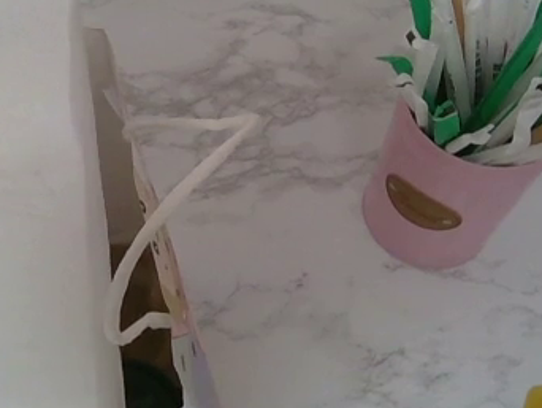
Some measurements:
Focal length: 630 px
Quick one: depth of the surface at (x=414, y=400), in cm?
46.9 cm
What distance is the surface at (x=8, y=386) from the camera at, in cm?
19.0 cm
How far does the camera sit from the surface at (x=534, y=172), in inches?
15.6 in
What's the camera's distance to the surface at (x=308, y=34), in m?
0.631 m
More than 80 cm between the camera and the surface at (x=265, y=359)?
no
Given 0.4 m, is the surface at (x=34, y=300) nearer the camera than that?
yes
